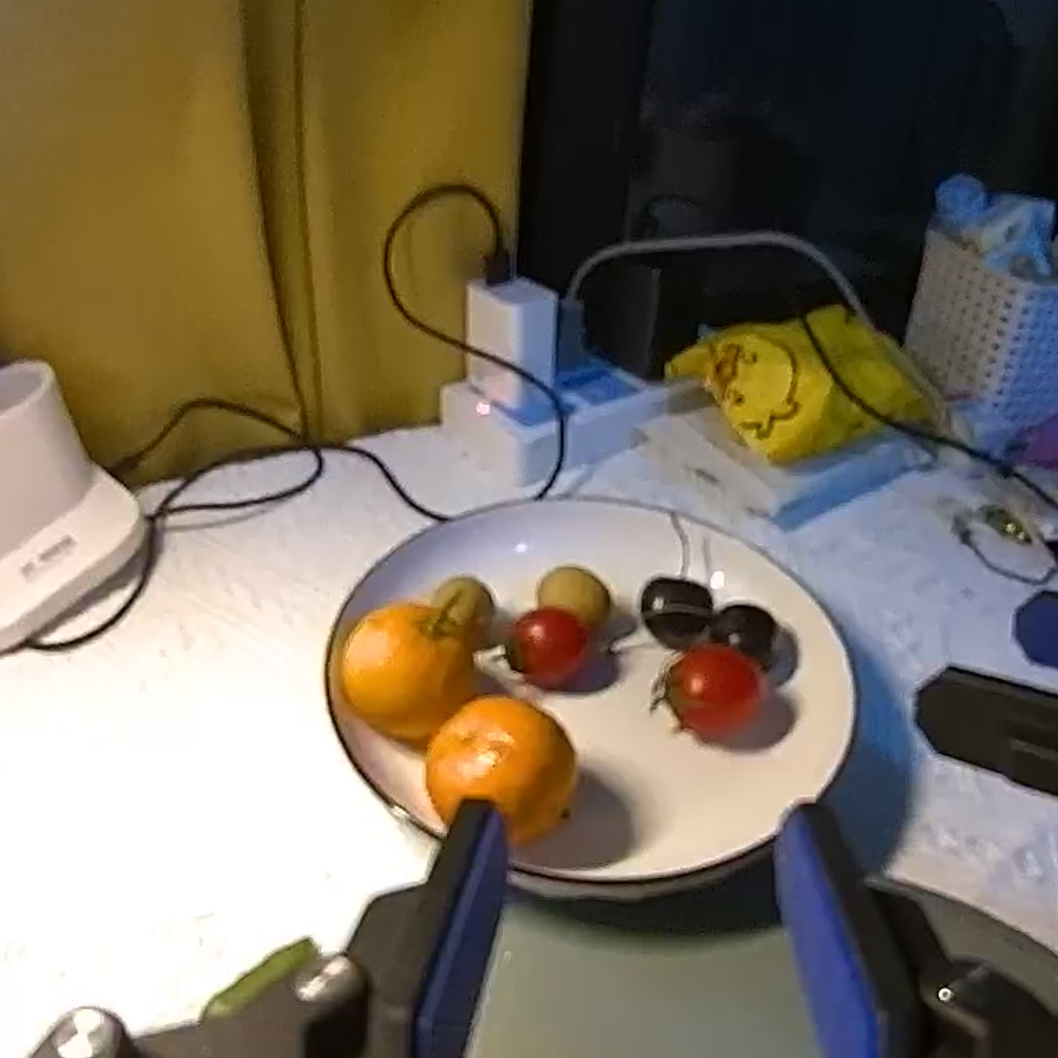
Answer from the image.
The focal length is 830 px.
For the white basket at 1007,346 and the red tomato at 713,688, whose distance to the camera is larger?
The white basket sits farther back.
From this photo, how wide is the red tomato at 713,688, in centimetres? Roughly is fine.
Roughly 3 centimetres.
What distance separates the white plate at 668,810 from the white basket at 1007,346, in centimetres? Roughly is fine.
The distance is about 35 centimetres.
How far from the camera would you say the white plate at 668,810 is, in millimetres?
I'd estimate 256 millimetres.
